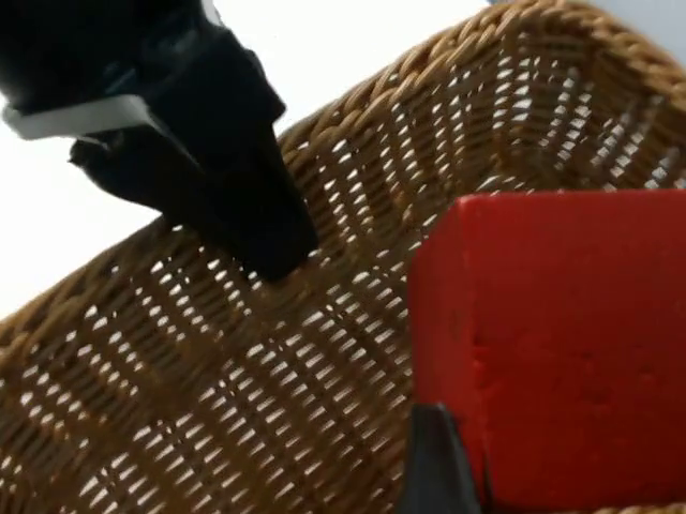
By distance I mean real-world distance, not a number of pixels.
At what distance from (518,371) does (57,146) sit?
1.261 feet

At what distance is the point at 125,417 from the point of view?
0.872 ft

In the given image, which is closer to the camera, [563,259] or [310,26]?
[563,259]

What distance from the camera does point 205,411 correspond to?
27.8 cm

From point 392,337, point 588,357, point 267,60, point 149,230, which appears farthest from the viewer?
point 267,60

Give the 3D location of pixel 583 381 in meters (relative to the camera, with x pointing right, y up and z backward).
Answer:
(0.040, -0.017, -0.108)

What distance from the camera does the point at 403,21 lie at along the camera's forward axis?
0.517 m

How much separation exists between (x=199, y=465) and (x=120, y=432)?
3.5 cm

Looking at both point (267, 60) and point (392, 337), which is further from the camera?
point (267, 60)

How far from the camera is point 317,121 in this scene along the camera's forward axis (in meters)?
0.246

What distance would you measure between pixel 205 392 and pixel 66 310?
75mm

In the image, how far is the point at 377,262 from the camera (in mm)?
298

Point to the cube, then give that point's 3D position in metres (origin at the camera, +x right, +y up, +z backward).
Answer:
(557, 343), at (0.036, -0.011, -0.109)

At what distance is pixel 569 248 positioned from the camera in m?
0.111

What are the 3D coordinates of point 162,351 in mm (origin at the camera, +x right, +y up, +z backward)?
(-73, -31, -266)

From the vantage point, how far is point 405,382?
0.953 feet

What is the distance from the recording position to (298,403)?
28.4cm

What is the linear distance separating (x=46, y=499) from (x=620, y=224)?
23.7 centimetres
